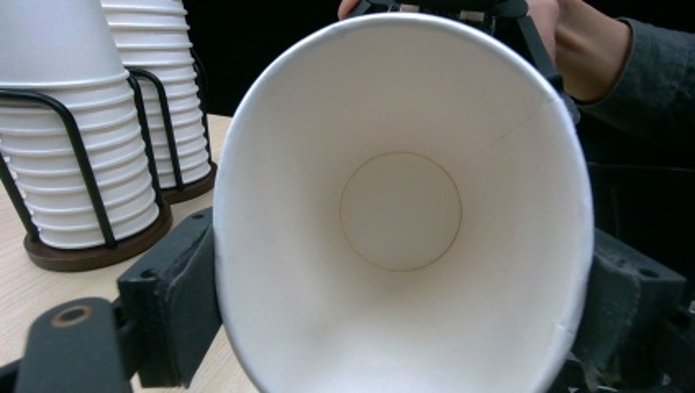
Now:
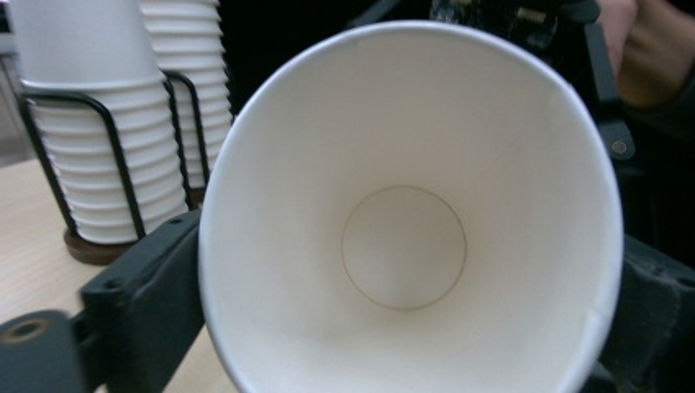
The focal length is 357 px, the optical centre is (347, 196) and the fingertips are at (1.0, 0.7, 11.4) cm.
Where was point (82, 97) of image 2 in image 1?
[39, 96]
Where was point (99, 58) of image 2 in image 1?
[56, 55]
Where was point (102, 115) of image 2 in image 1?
[62, 115]
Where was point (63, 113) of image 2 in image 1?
[18, 113]
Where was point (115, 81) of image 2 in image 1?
[75, 79]
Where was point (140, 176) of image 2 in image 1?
[105, 177]
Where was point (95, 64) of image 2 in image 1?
[53, 62]
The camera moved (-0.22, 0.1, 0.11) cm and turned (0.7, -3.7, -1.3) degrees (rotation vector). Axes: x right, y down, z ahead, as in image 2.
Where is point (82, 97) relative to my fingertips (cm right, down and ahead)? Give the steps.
Same point in image 1: (39, 96)
Lens distortion: small
Corrected for the turn = (39, 96) rotated by (-0.7, 3.7, 1.3) degrees = (80, 99)
Shift in x = 80 - 82 = -2 px, too small to triangulate
Depth ≈ 22.7 cm
Right of the camera ≈ -17.0 cm
Down from the camera ≈ -6.4 cm
Offset = (right, down, depth) - fingertips = (-17.0, -6.4, 22.7) - (1.0, 0.7, 11.4) = (-18.0, -7.1, 11.3) cm
Between the fingers? no
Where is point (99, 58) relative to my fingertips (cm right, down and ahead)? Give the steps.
Same point in image 1: (56, 55)
Lens distortion: small
Corrected for the turn = (56, 55) rotated by (-0.7, 3.7, 1.3) degrees = (97, 61)
Shift in y = 61 - 58 = 3 px, too small to triangulate
Depth ≈ 23.0 cm
Right of the camera ≈ -16.2 cm
Down from the camera ≈ -9.1 cm
Offset = (right, down, depth) - fingertips = (-16.2, -9.1, 23.0) - (1.0, 0.7, 11.4) = (-17.2, -9.8, 11.6) cm
Between the fingers? no
